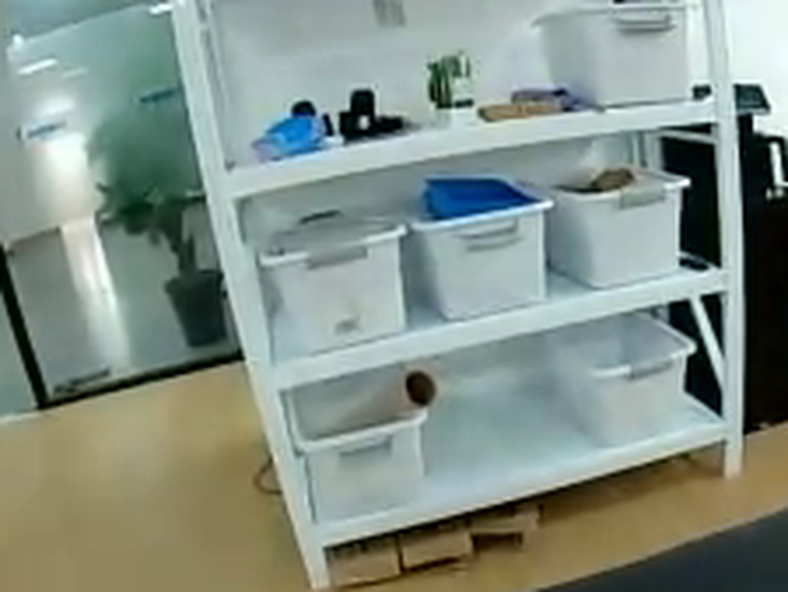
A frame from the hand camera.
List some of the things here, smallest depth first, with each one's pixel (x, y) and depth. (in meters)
white plastic bin: [611, 54]; 1.412 m
white plastic bin: [337, 281]; 1.469 m
white plastic bin: [481, 264]; 1.526 m
white storage shelf: [569, 303]; 1.603 m
white plastic bin: [632, 232]; 1.604 m
white plastic bin: [358, 460]; 1.645 m
blue folded cloth: [443, 197]; 1.683 m
white plastic bin: [621, 380]; 1.746 m
white storage shelf: [492, 450]; 1.868 m
green potted plant: [145, 166]; 2.773 m

